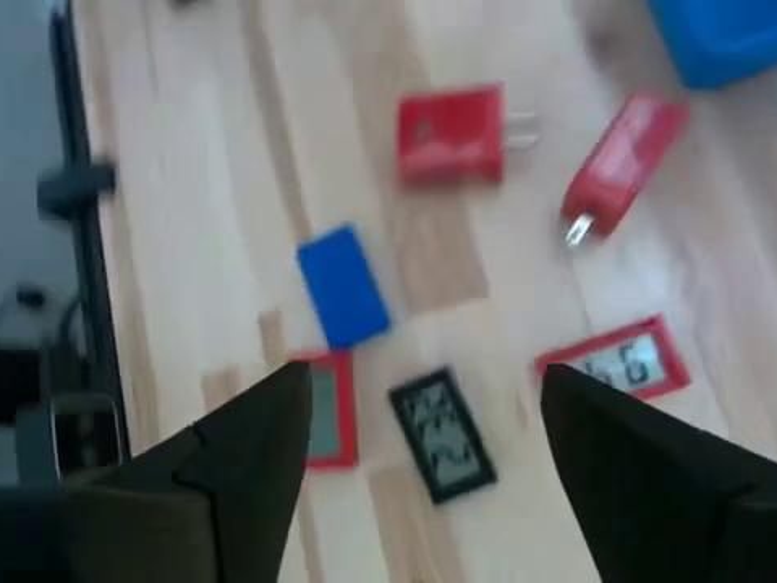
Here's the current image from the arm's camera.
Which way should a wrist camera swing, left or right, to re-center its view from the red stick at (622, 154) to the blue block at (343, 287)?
left
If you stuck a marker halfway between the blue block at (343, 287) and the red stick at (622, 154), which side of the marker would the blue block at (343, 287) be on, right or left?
left
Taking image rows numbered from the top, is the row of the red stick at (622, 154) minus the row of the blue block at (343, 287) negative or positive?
negative
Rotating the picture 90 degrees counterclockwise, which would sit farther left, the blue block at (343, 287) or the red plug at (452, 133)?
the red plug
